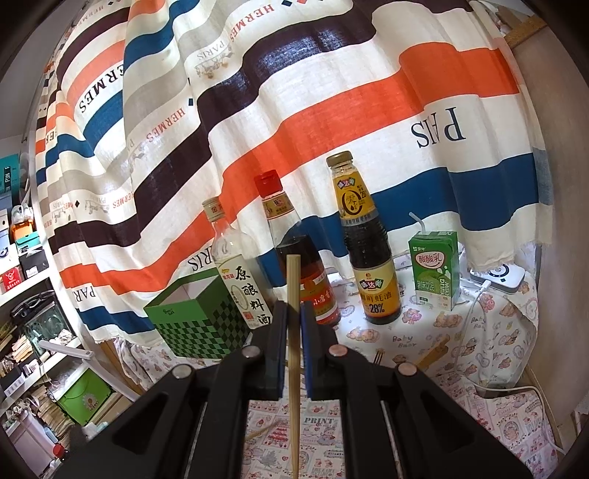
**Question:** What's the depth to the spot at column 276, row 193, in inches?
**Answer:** It's roughly 11.8 inches from the lens.

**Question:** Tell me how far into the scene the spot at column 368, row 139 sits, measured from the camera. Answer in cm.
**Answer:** About 25.6 centimeters.

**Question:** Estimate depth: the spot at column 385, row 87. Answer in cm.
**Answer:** Around 22.2 centimeters.

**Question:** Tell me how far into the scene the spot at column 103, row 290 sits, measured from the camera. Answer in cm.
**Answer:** Roughly 43.7 centimeters from the viewpoint.

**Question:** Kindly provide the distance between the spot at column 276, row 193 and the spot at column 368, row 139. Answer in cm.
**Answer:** About 14.4 centimeters, straight-line.

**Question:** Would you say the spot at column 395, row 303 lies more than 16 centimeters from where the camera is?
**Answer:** yes

